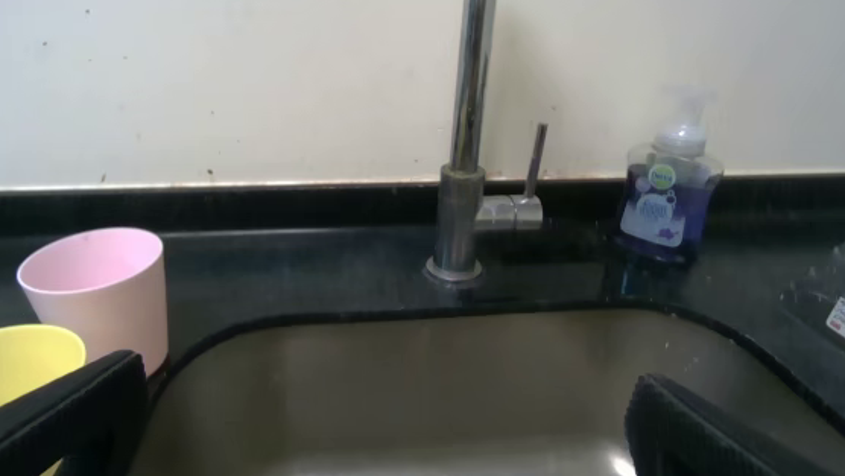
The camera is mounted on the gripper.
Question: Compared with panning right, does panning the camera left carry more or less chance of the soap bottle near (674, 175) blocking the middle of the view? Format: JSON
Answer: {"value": "less"}

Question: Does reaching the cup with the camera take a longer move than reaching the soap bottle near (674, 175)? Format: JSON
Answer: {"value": "no"}

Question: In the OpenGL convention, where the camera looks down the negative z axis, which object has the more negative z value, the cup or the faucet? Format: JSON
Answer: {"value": "the faucet"}

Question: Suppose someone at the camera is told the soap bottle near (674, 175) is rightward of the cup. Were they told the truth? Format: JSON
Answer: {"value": "yes"}

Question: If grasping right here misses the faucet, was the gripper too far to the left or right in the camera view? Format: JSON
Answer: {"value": "left"}

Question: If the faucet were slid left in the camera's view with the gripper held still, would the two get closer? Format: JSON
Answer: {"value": "yes"}

